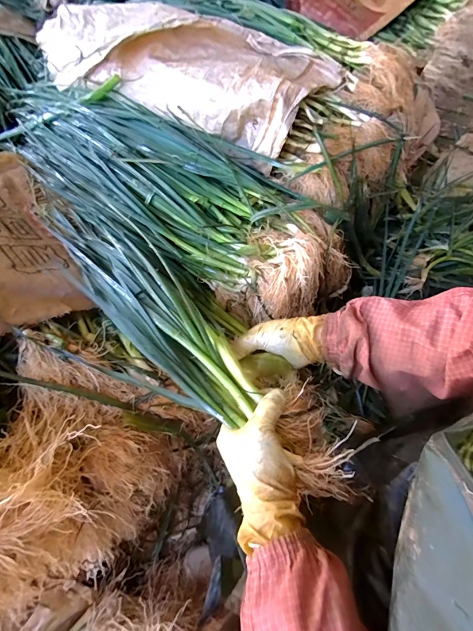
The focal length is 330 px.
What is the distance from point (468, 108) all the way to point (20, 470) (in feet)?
5.405

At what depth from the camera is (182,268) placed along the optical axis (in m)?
0.581

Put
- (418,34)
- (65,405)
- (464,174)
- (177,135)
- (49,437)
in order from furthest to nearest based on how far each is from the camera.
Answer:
1. (418,34)
2. (464,174)
3. (177,135)
4. (65,405)
5. (49,437)

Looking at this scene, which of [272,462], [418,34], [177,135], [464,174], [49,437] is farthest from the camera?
[418,34]

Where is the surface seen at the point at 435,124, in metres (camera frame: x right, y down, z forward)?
(0.488, -0.467, 0.796)

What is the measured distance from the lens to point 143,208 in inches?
22.79

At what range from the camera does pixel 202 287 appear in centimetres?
56.4

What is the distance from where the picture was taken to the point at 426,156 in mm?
1044

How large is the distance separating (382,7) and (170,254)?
140.9 centimetres

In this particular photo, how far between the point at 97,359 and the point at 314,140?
499mm

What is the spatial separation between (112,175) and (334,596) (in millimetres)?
667

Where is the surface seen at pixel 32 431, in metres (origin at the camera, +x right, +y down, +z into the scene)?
(-0.227, 0.128, 0.361)

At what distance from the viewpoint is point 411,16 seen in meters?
1.240

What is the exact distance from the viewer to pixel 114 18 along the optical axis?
1.767ft

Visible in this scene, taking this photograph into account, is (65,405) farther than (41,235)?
No

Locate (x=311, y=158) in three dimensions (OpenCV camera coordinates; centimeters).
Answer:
(13.1, -27.2, 56.5)

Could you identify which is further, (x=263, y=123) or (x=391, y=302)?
(x=263, y=123)

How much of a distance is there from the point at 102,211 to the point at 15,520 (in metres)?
0.486

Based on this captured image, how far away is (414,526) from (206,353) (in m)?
0.254

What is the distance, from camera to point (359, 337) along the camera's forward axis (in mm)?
353

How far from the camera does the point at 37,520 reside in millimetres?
306

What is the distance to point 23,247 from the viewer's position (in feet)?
1.728

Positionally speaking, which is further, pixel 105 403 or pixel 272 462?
pixel 105 403
